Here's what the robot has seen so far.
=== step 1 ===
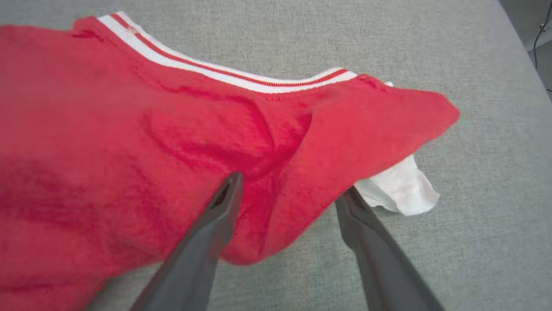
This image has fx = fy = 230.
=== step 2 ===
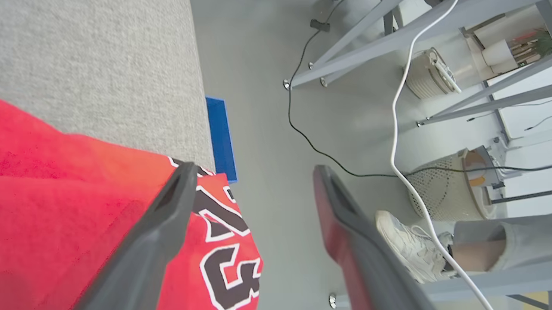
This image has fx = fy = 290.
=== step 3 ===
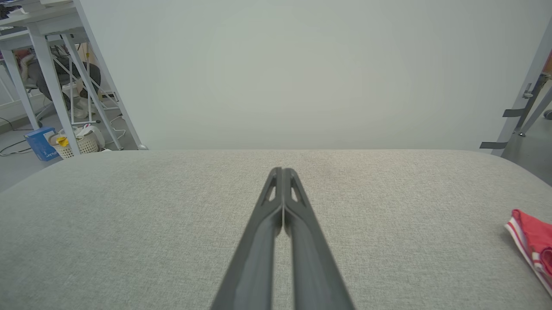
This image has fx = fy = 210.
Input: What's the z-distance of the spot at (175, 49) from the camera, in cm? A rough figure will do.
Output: 57 cm
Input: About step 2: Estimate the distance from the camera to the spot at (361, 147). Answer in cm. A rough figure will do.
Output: 121 cm
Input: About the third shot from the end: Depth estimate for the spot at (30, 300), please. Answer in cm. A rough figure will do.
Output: 9 cm
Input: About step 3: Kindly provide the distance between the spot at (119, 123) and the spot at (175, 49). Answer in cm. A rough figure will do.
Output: 152 cm
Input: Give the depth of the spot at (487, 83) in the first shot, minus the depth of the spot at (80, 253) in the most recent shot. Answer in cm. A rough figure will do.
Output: -8 cm
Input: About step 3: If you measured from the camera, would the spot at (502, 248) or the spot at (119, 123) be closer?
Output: the spot at (502, 248)
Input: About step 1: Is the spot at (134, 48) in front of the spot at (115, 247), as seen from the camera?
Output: no
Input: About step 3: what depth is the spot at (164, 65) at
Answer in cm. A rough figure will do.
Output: 60 cm
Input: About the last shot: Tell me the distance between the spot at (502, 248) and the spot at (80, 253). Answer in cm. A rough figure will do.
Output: 48 cm
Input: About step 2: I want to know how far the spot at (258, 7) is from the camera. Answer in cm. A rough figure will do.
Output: 104 cm
